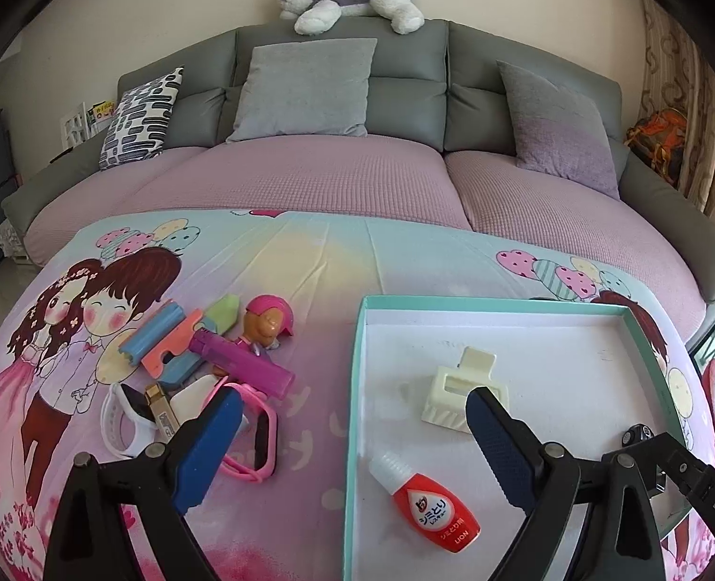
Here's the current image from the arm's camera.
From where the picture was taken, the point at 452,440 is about 6 in away.
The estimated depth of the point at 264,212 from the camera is 15 in.
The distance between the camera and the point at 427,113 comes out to 30 in.
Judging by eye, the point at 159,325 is 8 in from the camera.
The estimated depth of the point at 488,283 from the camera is 11 in.
